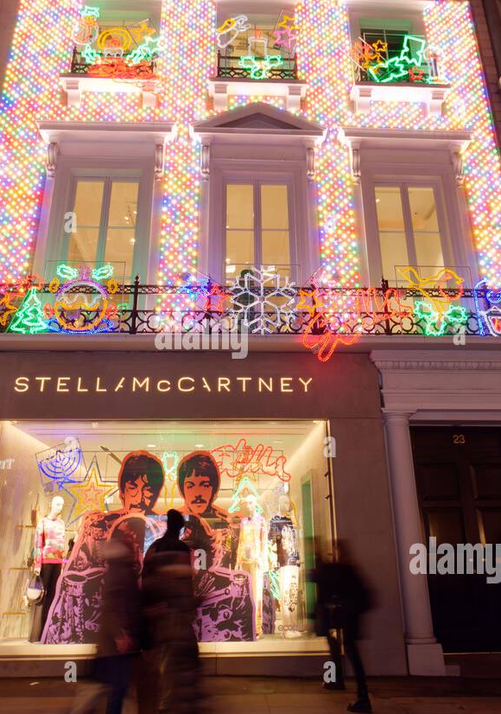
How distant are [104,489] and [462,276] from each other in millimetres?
7910

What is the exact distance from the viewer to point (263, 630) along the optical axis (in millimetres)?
8800

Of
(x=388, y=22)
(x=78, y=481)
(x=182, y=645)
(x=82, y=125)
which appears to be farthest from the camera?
(x=388, y=22)

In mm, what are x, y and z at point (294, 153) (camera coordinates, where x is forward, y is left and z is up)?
(11754, -862, 4221)

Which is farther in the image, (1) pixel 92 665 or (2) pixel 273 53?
(2) pixel 273 53

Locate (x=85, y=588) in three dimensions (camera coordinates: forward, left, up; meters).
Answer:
(8.61, 2.70, -3.76)

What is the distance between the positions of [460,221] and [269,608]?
8313 mm

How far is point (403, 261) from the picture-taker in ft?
37.2

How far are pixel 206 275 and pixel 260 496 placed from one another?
4.17 metres

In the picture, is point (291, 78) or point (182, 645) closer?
point (182, 645)

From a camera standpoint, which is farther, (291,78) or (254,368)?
(291,78)

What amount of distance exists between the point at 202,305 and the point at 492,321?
5.22 m

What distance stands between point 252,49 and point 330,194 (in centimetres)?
421

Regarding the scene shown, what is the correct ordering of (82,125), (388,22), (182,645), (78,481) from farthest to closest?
(388,22)
(82,125)
(78,481)
(182,645)

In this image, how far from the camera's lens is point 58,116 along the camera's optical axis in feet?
37.6

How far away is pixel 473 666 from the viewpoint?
8700 mm

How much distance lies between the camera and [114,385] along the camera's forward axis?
936cm

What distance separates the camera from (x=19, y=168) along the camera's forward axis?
10.9 metres

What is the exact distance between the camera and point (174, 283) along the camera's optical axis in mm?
10216

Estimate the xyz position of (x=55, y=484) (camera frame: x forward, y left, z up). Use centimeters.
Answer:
(931, 343, -224)

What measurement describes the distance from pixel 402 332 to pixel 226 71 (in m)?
6.94

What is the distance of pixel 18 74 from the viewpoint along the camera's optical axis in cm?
1163

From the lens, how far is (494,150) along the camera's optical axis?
40.4 feet
